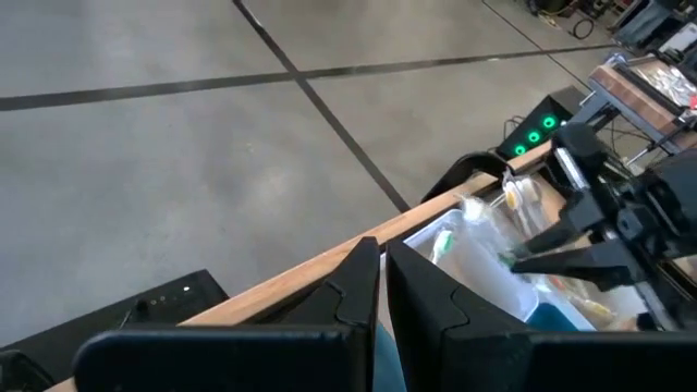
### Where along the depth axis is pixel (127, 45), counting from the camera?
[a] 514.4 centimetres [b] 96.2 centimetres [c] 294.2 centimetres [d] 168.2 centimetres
d

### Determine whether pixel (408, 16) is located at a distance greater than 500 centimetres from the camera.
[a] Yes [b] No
b

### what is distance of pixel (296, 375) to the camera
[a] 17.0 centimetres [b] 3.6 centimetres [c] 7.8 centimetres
b

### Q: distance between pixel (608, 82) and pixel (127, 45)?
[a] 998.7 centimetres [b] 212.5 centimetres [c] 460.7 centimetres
b

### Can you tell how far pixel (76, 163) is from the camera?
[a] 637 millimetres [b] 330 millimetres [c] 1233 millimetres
c

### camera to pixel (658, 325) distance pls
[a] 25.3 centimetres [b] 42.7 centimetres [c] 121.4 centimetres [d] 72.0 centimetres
a

